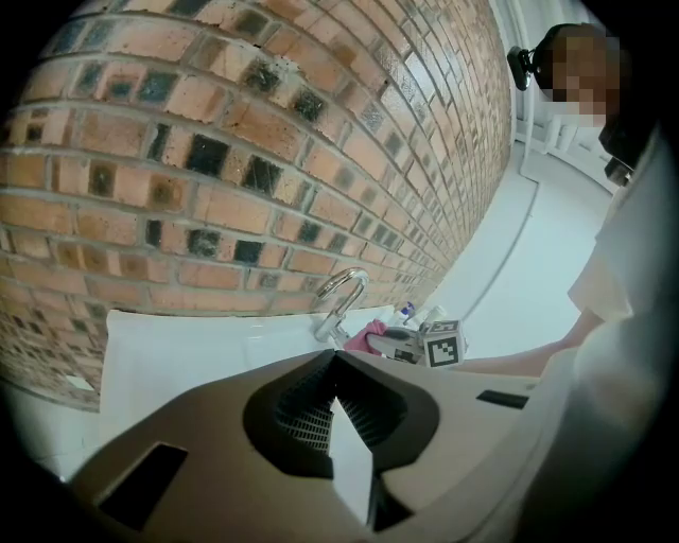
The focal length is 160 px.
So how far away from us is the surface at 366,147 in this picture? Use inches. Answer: Looks like 9.9in.
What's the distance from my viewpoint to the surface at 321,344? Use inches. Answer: Roughly 17.4in from the viewpoint.
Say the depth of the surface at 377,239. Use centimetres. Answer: 43.1cm or so.
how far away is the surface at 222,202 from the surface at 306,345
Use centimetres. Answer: Best guess: 38.4cm.
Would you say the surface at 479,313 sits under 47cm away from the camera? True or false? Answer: false
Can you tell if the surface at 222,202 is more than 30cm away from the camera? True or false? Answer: false
